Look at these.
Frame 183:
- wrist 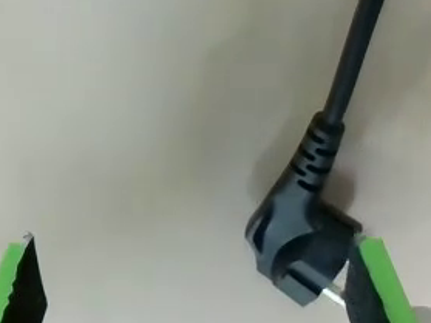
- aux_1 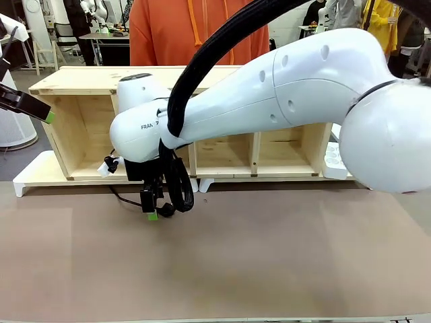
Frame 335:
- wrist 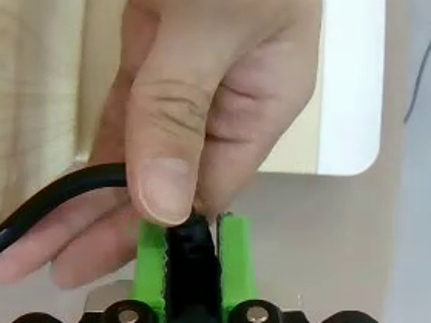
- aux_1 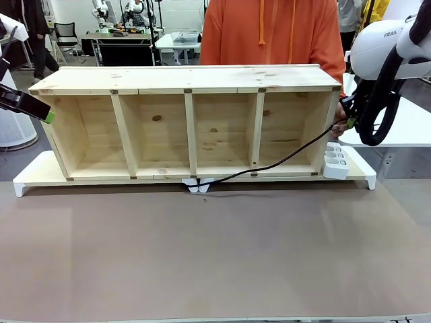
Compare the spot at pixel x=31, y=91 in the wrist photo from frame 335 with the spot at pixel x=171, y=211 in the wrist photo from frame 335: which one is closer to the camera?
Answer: The spot at pixel x=171, y=211 in the wrist photo from frame 335
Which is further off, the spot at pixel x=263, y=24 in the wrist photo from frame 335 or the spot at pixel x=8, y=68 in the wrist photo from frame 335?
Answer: The spot at pixel x=8, y=68 in the wrist photo from frame 335
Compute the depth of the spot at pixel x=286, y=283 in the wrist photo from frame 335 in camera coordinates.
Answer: 41.1 cm
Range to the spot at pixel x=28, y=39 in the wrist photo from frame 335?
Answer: 20.1 cm
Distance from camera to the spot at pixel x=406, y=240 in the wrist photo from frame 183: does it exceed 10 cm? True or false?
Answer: True
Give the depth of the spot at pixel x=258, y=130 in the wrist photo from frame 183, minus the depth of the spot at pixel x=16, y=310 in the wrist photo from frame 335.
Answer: -19.9 cm
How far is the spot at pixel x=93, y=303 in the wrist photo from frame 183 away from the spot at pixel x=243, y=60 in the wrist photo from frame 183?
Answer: 12.5 cm
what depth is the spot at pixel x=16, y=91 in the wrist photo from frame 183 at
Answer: 18.9 cm
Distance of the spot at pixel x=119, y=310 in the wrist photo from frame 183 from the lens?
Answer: 23.7 cm
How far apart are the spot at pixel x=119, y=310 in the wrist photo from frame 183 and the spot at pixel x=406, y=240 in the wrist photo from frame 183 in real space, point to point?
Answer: 12.4 cm
